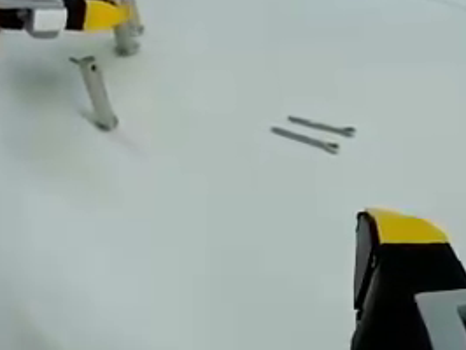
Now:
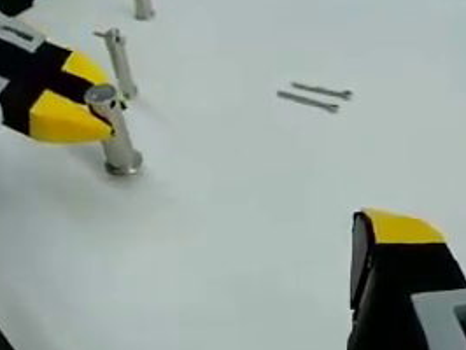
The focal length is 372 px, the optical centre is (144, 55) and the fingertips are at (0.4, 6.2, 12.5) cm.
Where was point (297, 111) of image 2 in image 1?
[294, 150]
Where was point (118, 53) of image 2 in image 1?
[94, 82]
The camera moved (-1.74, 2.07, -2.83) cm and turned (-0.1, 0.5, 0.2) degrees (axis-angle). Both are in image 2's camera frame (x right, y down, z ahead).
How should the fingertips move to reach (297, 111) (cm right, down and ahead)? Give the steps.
Match in image 1: (294, 150)
Lens distortion: too large to triangulate
Depth by eye ≈ 26.7 cm
Right of the camera ≈ 11.8 cm
Down from the camera ≈ 4.3 cm
Offset = (right, down, depth) − fingertips = (11.8, 4.3, 26.7) − (0.4, 6.2, 12.5) = (11.4, -1.9, 14.2) cm
Would closing now pinch that exact spot? no
